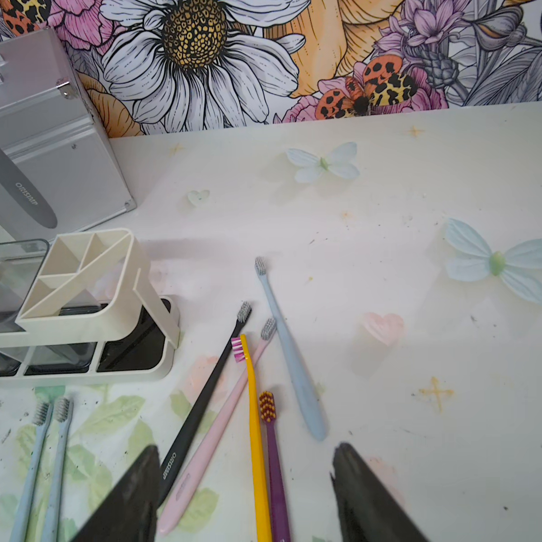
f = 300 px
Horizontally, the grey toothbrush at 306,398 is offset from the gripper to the right.
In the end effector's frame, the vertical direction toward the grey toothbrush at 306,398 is down.
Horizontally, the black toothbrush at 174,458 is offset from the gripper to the left.
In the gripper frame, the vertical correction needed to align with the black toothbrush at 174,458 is 14 cm down.
